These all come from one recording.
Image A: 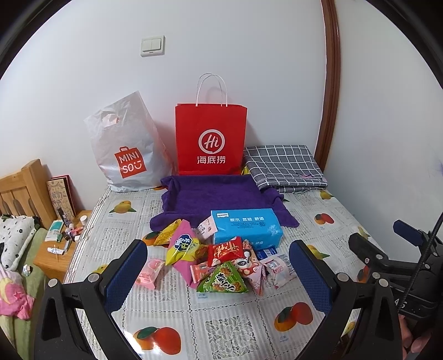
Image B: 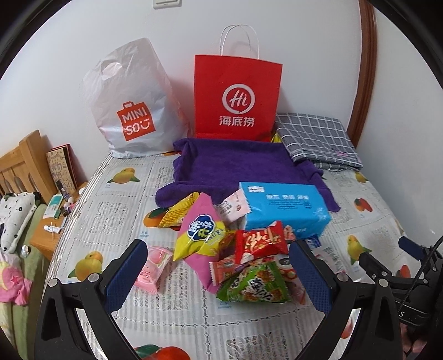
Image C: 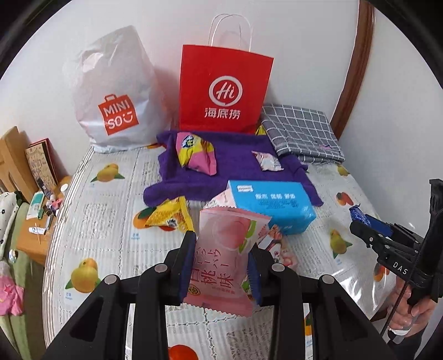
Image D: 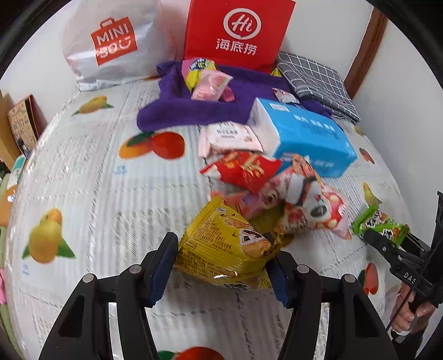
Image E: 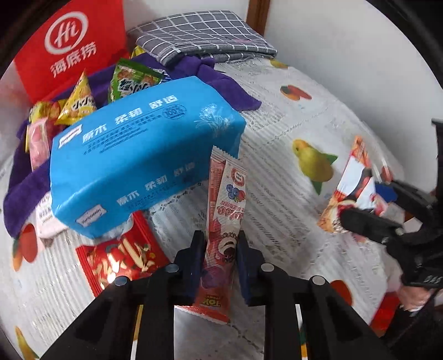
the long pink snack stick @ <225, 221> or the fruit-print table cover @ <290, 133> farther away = The fruit-print table cover
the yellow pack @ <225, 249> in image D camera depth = 9.4 cm
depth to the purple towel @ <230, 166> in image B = 41.2 cm
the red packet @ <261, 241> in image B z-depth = 20.3 cm
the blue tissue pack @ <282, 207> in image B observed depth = 24.2 cm
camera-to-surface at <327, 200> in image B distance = 31.6 cm
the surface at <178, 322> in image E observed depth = 9.3 cm
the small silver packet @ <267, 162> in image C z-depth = 40.2 cm
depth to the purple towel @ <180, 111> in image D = 19.4 cm
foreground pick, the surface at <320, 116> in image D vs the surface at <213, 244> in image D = The surface at <213, 244> in image D
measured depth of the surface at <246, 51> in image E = 27.7 cm
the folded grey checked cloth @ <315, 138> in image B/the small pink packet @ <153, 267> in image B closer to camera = The small pink packet
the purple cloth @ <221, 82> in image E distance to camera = 17.2 cm
